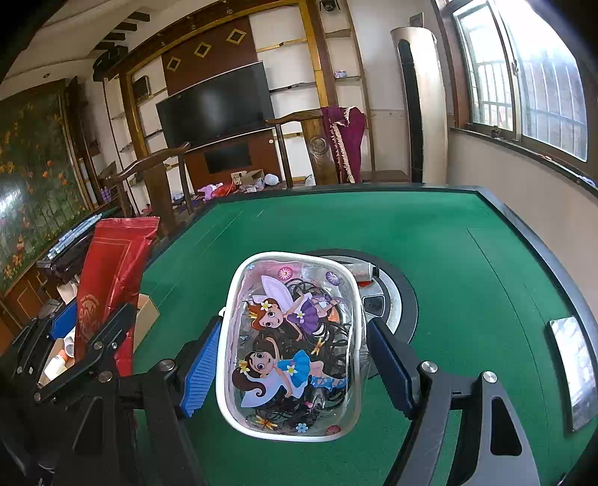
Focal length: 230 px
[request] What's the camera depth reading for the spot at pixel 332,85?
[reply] Approx. 156.4 centimeters
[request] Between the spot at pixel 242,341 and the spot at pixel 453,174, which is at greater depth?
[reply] The spot at pixel 453,174
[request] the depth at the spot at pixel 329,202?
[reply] Approx. 54.7 centimeters
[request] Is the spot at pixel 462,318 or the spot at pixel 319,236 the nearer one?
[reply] The spot at pixel 462,318
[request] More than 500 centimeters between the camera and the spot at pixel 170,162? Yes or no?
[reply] No
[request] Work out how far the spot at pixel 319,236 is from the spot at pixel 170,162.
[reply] Approx. 267.6 centimeters
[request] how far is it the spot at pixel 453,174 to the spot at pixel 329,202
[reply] Approx. 166.9 centimeters
